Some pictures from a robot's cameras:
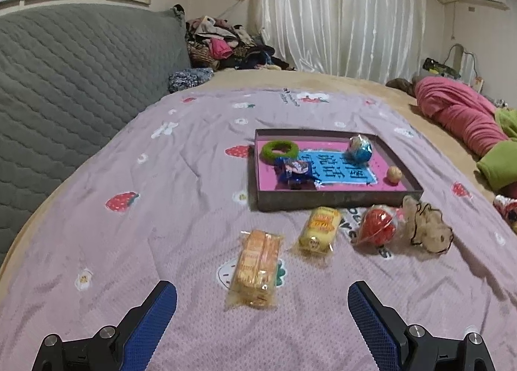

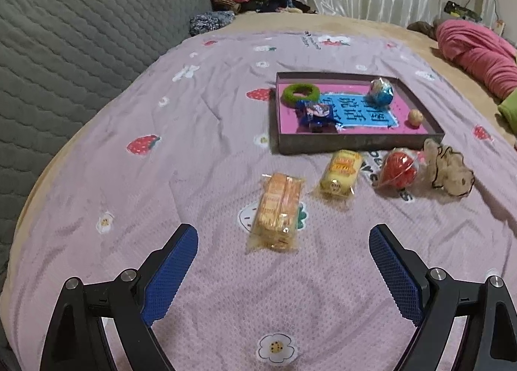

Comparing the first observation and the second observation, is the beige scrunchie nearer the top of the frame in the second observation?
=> yes
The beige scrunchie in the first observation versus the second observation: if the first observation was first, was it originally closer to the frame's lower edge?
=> yes
